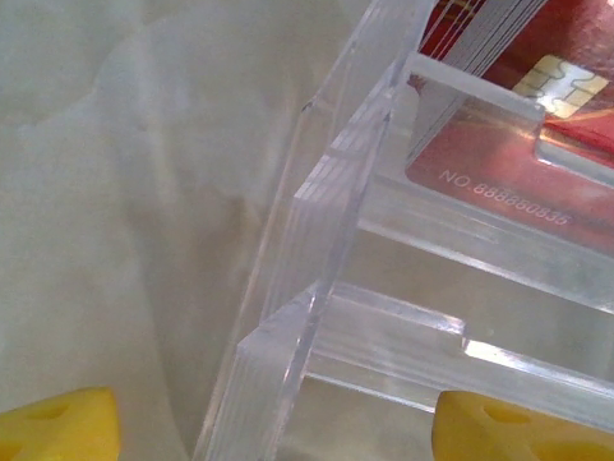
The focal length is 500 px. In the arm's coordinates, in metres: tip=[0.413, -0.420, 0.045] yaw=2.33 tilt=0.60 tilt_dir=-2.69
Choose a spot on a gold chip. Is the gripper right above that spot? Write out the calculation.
Gold chip: pixel (562, 86)
Going straight down, the gripper lands at: (253, 390)
Offset right in the image ≈ 0.035 m
Offset up in the image ≈ 0.053 m
Image right, in the arm's axes = (cos(yaw), sin(yaw)) = (cos(2.33), sin(2.33)) = (-0.688, 0.725)
Image up, in the arm's axes = (-sin(yaw), cos(yaw)) = (-0.725, -0.688)
Move = offset right · image right + offset up · image up = 0.035 · (-0.688, 0.725) + 0.053 · (-0.725, -0.688) = (-0.063, -0.011) m
Goal = tip + move = (0.413, -0.420) + (-0.063, -0.011) = (0.350, -0.431) m
Distance to move = √((-0.063)² + (-0.011)²) = 0.064 m
Lined up (within 0.02 m)? 0.064 ≥ 0.02, so no
